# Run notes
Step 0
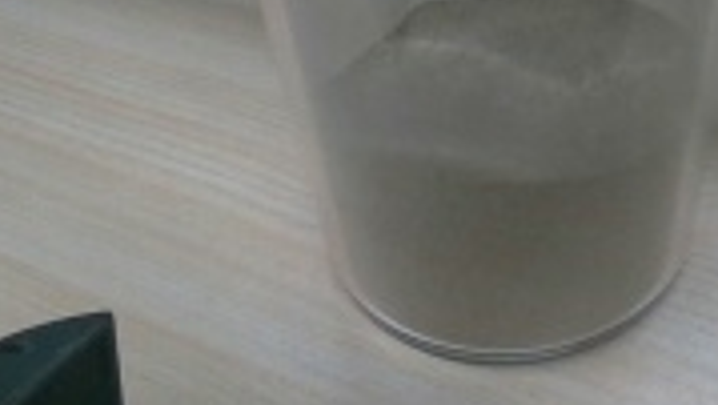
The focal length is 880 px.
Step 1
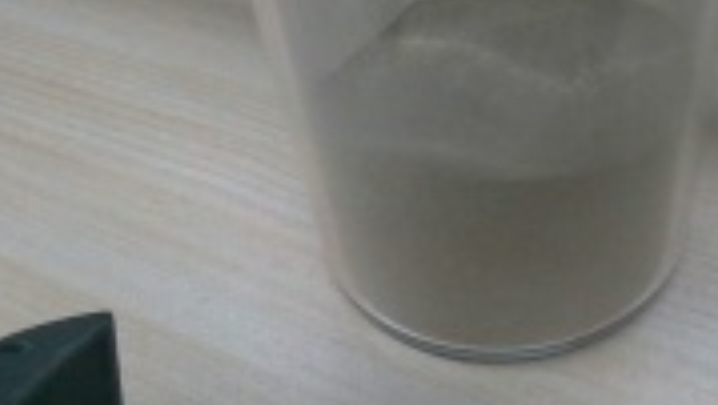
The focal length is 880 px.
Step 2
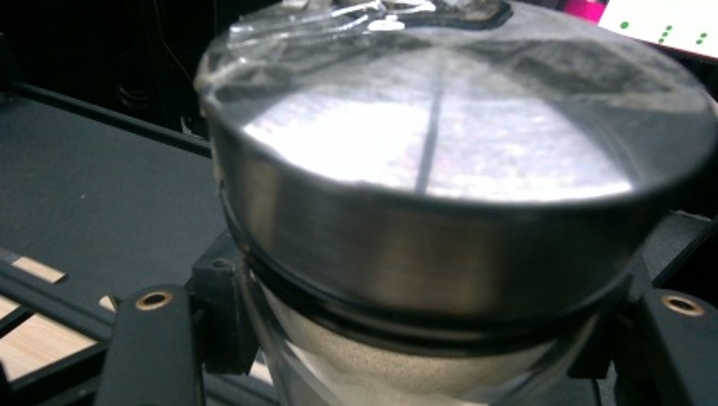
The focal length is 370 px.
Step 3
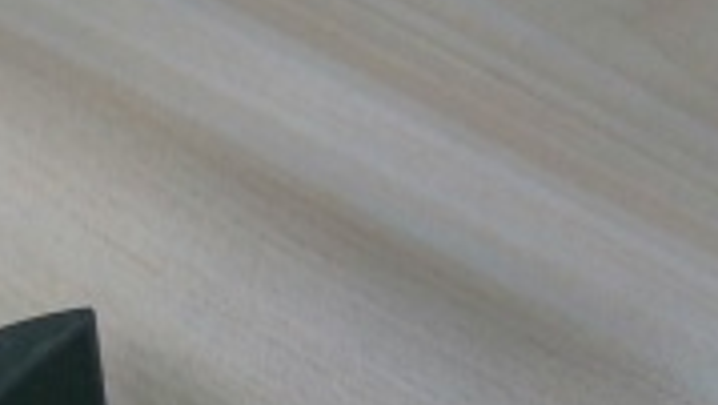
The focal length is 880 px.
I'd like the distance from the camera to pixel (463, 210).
~19.4 cm.
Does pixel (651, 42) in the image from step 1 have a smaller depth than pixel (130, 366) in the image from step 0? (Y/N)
Y.
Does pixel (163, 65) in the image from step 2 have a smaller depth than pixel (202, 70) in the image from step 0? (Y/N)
N.
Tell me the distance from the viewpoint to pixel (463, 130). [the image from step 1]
~13.9 cm.
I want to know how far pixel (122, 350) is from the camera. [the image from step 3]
~17.6 cm.
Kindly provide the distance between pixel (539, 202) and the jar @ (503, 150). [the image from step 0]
~1.4 cm.
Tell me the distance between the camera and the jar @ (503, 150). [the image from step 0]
~14.1 cm.
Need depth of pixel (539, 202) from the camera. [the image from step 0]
~14.9 cm.
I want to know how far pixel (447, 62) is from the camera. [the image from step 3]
~21.8 cm.
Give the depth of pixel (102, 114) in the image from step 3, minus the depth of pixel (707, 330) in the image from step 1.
3.5 cm.
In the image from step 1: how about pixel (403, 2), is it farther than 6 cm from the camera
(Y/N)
Y.
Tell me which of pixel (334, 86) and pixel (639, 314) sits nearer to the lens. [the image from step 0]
Pixel (334, 86).
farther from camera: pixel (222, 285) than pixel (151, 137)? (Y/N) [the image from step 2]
N.
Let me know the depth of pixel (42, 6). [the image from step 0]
~31.1 cm.
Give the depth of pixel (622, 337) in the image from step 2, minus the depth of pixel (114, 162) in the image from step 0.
-17.6 cm.
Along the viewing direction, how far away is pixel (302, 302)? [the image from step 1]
~20.1 cm.
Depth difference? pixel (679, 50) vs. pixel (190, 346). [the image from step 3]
~4.1 cm.
